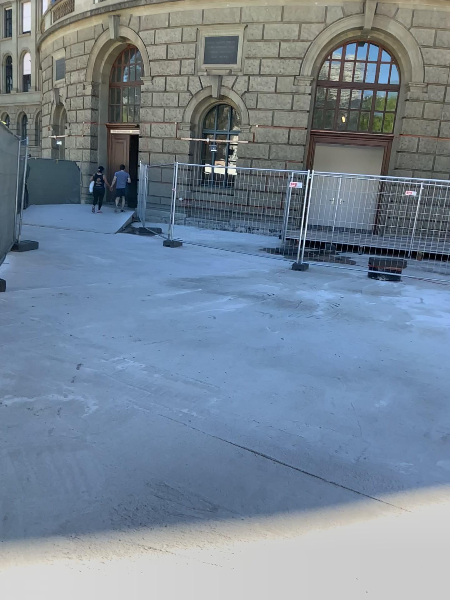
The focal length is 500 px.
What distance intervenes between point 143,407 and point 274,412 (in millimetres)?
833

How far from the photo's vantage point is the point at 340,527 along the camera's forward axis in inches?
85.0

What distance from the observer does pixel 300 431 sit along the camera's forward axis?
2996 mm

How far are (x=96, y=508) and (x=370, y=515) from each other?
121cm

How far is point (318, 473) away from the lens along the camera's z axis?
2.55 m

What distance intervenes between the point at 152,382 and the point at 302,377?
118 centimetres

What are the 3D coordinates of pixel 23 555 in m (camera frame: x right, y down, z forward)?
(-0.73, 0.93, 1.82)

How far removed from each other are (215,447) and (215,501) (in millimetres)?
473

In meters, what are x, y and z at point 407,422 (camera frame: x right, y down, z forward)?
(1.19, 0.81, 3.29)

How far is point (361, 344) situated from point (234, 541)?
3.25 metres

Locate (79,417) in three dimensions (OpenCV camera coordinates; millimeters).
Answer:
(-846, 688, 2906)

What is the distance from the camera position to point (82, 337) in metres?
4.37

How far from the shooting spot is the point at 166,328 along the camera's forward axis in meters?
4.89

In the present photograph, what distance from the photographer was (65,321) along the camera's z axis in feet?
15.7

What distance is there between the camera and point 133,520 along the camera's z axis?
6.78ft

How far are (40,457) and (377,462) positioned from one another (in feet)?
5.77

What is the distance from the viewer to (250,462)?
8.51ft

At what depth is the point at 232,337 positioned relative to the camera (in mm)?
4785
